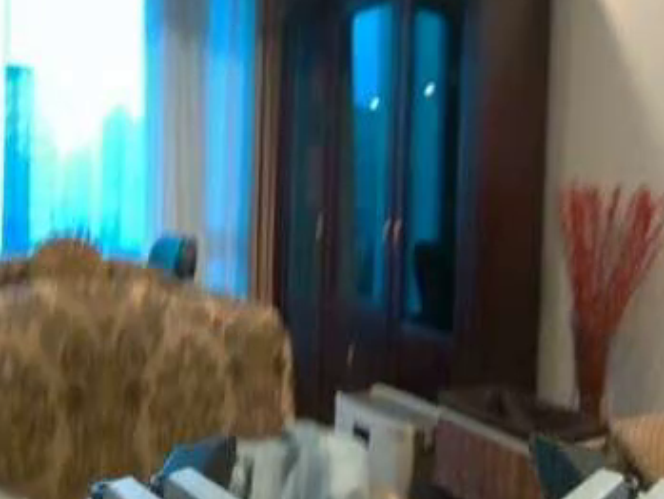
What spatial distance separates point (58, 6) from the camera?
2733mm

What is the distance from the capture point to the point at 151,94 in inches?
113.62

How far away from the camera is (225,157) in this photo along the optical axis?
306.7cm

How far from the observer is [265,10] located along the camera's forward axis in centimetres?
307.5

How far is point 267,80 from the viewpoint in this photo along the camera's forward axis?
308.9cm

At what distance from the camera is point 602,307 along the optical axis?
1.78 metres

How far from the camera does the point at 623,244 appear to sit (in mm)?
1798

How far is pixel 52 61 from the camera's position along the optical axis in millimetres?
2743

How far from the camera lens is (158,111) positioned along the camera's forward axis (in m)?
2.90
